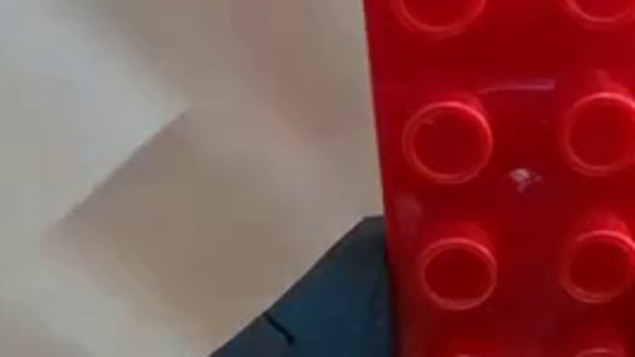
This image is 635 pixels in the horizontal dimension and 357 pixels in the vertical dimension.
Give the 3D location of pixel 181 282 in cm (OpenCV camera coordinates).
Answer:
(-2.8, 2.1, 17.0)

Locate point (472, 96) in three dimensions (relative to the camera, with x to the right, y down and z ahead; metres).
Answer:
(0.016, -0.008, 0.078)

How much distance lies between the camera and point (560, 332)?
86 mm

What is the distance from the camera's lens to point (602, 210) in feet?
0.265

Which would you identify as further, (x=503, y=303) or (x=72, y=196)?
(x=72, y=196)

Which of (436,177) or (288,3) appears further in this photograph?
(288,3)

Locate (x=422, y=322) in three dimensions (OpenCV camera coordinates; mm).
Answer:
(12, 16, 89)

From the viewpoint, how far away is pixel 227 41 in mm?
157

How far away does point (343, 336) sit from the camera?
0.072 m

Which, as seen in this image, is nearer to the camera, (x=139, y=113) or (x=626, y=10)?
(x=626, y=10)

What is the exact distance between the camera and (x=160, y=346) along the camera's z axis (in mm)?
173

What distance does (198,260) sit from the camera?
0.170 metres

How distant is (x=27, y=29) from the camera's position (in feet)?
0.476

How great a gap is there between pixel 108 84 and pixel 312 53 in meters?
0.041

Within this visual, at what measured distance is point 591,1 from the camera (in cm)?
7.2

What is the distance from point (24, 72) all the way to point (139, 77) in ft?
0.064

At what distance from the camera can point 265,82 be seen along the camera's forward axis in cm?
16.3

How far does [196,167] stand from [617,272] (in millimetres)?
100

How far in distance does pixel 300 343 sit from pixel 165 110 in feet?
0.314

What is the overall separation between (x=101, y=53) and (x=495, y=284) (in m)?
0.095
